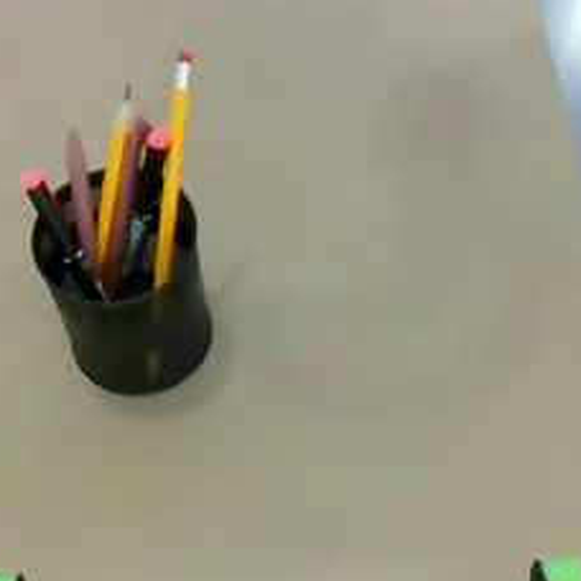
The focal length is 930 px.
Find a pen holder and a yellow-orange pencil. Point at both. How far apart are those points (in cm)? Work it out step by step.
Pen holder: pixel (138, 342), depth ≈ 46.4 cm
Yellow-orange pencil: pixel (166, 225), depth ≈ 45.4 cm
Offset in the image plane ≈ 6.0 cm
Depth offset = 46.4 − 45.4 = 1.0 cm
Total distance = √(offset in the image plane² + depth offset²) = √(6.0² + 1.0²) = 6.1 cm
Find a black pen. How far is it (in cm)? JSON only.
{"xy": [36, 187], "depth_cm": 43.8}
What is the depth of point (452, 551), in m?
0.461
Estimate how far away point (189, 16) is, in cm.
66.6
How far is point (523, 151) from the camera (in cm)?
59.3
